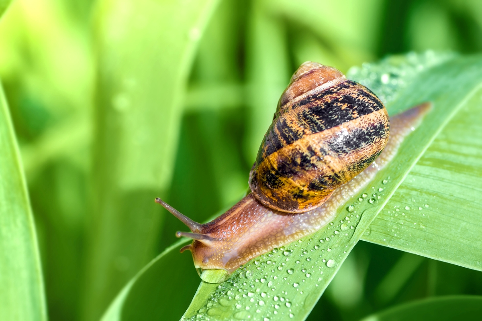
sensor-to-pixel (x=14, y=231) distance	7.6 centimeters.
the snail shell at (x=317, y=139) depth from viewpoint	8.7 centimeters.
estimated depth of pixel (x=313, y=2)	12.9 centimeters.
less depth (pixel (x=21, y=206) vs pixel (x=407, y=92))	Pixel (x=21, y=206).
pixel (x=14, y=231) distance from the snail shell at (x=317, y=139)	5.5 centimeters.
